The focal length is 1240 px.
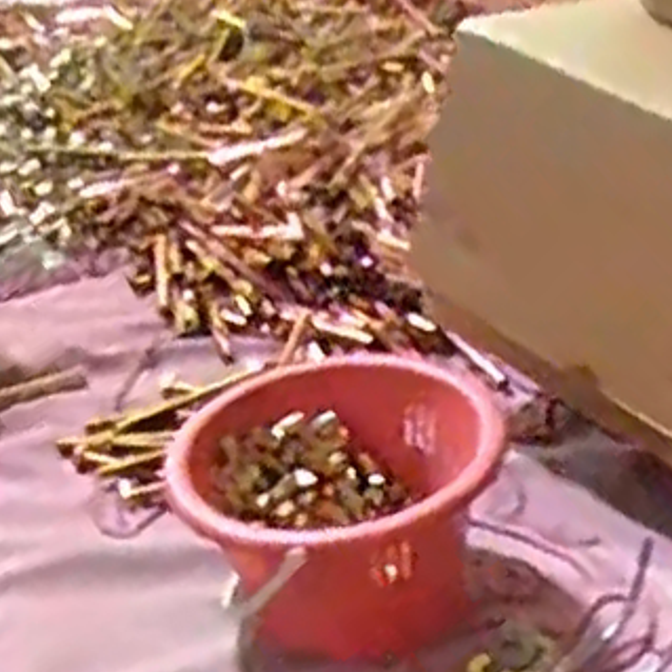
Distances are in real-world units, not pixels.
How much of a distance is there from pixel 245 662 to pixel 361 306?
33.5 centimetres

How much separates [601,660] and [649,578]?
0.056 meters

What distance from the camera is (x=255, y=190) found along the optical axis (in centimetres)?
103.7

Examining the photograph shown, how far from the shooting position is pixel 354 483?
0.735 metres

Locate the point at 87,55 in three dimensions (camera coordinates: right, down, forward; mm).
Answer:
(-276, -310, 1381)

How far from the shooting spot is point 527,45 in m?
0.808

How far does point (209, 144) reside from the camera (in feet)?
3.903

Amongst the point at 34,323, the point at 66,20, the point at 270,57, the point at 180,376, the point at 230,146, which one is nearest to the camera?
the point at 180,376

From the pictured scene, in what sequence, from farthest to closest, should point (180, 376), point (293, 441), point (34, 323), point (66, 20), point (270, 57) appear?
point (66, 20) > point (270, 57) > point (34, 323) > point (180, 376) > point (293, 441)

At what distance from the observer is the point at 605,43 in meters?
0.828

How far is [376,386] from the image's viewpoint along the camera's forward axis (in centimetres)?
73.3

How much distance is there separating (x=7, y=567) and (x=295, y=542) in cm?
24.1

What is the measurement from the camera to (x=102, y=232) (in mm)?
1094

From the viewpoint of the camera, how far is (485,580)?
0.696 metres

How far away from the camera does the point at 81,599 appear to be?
2.370ft

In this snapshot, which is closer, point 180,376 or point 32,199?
point 180,376

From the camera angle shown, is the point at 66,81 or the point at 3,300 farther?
the point at 66,81

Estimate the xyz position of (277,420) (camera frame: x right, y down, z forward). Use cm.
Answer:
(-3.5, 4.9, 72.2)

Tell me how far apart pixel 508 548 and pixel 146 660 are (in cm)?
21.6

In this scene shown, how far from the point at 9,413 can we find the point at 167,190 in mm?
350

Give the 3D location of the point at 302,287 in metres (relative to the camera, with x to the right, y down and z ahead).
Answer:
(-0.026, -0.037, 0.955)

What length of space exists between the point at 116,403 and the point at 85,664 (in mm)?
250
